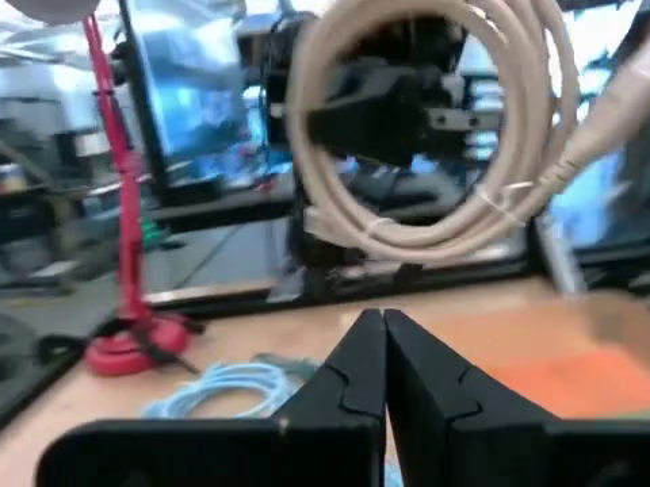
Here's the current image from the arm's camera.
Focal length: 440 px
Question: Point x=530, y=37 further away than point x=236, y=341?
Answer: No

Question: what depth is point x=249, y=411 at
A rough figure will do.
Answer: 0.49 m from the camera.

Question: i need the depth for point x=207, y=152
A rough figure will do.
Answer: Around 1.26 m.

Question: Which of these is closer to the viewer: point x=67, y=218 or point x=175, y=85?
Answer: Pretty sure it's point x=175, y=85.

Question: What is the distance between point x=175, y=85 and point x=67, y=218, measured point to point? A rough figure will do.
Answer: Around 4.20 m.

